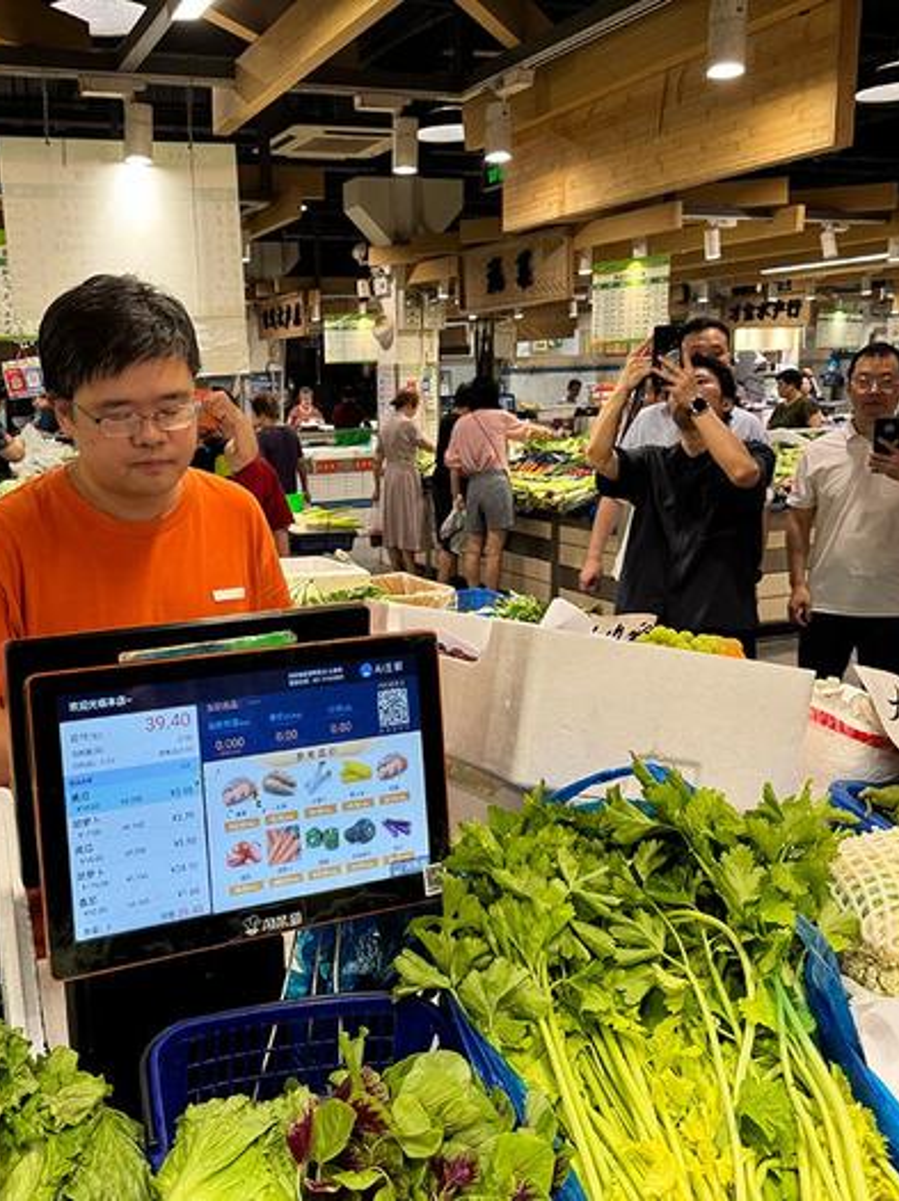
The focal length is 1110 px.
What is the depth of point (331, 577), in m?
4.375
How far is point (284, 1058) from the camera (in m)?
1.311
